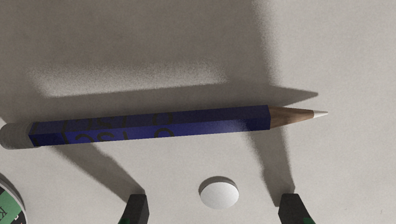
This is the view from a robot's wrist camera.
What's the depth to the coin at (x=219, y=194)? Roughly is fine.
10 cm
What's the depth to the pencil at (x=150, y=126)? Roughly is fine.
8 cm
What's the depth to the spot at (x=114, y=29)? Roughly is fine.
7 cm
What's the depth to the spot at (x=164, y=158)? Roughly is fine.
9 cm
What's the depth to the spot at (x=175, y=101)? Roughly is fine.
8 cm
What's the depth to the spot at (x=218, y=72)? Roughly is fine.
8 cm
